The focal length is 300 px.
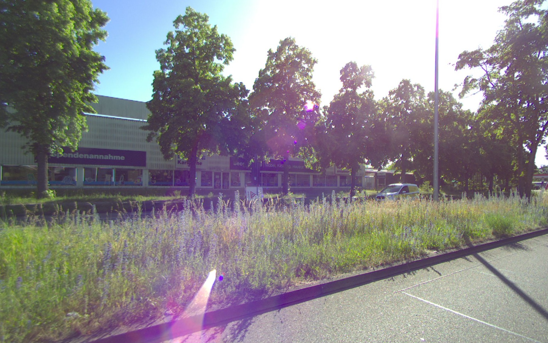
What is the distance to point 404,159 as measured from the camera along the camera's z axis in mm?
40469

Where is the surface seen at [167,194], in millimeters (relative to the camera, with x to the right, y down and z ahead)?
(-8688, 1780, 24368)

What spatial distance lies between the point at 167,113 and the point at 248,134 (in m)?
7.13

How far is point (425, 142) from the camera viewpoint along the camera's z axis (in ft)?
135

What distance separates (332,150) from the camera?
3349cm

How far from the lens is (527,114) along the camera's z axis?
55.0 ft

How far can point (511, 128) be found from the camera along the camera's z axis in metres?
16.4

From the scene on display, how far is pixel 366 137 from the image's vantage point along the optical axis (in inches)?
1243

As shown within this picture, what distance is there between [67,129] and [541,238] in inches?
1057

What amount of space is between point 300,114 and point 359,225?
77.5ft

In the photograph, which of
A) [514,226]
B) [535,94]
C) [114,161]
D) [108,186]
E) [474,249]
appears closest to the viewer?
[474,249]

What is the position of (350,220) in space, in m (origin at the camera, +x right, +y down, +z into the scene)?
(1.78, 1.10, 6.96)

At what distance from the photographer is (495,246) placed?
266 inches

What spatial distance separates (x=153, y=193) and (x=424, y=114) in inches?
1342

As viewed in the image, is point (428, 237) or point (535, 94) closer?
point (428, 237)

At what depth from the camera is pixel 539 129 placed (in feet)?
57.3

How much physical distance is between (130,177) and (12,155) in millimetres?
9237

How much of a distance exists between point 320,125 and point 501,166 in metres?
50.8

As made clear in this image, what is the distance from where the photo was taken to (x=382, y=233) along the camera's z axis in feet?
19.0

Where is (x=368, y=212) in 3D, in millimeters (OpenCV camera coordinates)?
(2356, 967, 7424)

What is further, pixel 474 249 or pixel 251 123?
pixel 251 123

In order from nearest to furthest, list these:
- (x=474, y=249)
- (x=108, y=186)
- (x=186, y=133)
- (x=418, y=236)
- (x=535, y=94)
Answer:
1. (x=418, y=236)
2. (x=474, y=249)
3. (x=535, y=94)
4. (x=186, y=133)
5. (x=108, y=186)
